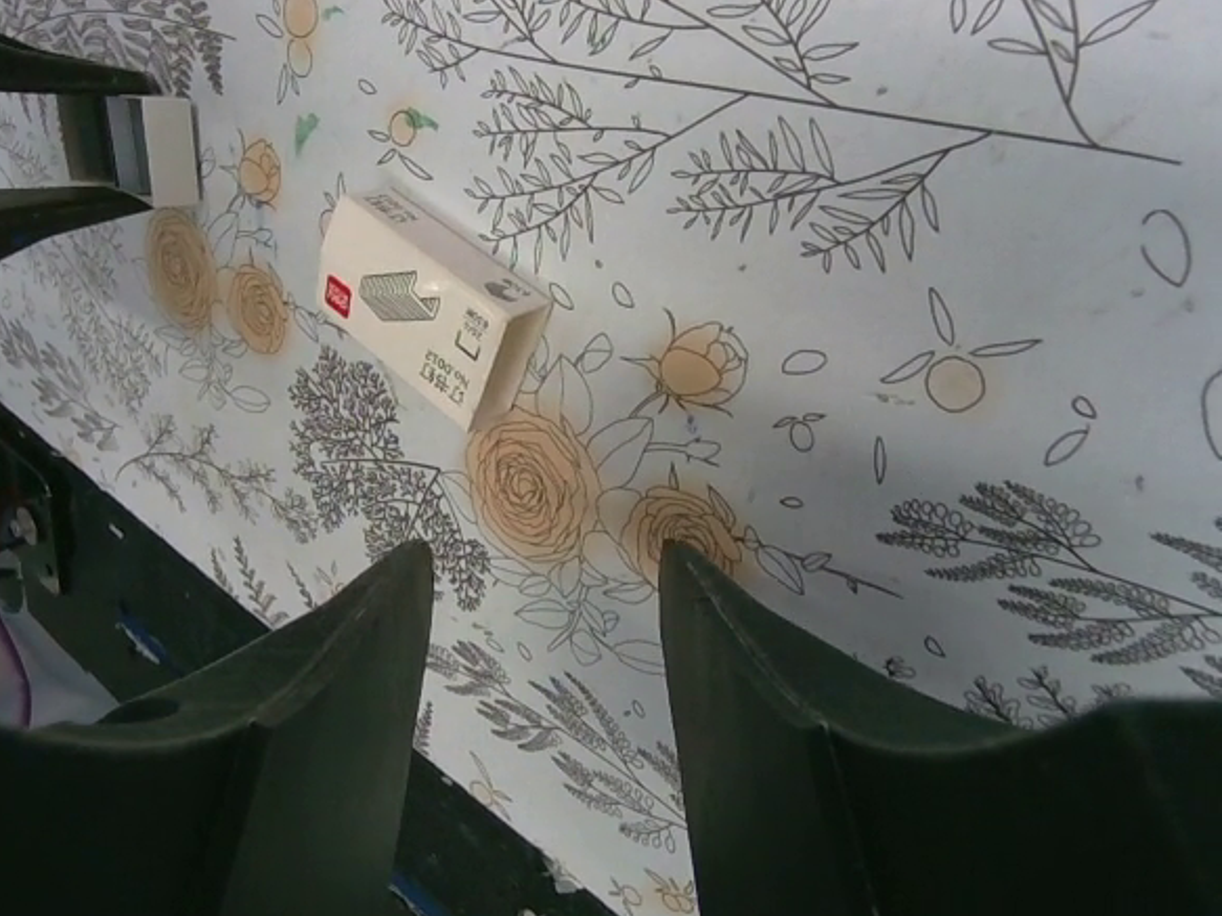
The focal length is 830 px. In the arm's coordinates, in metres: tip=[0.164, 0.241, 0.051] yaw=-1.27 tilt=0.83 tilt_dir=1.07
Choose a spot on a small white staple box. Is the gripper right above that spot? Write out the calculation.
Small white staple box: pixel (428, 302)
Where the gripper would land: (652, 500)
Gap right in the picture ≈ -0.046 m
Gap up in the picture ≈ 0.040 m
Picture right, in the arm's axes = (cos(yaw), sin(yaw)) = (cos(-1.27), sin(-1.27)) = (0.296, -0.955)
Picture up, in the arm's axes = (-sin(yaw), cos(yaw)) = (0.955, 0.296)
Move = gap right * picture right + gap up * picture up = -0.046 * (0.296, -0.955) + 0.040 * (0.955, 0.296) = (0.025, 0.056) m
Target = tip + move = (0.164, 0.241) + (0.025, 0.056) = (0.189, 0.297) m
Length of the move = sqrt(0.025^2 + 0.056^2) = 0.061 m
Lined up (within 0.02 m)? 0.061 >= 0.02, so no
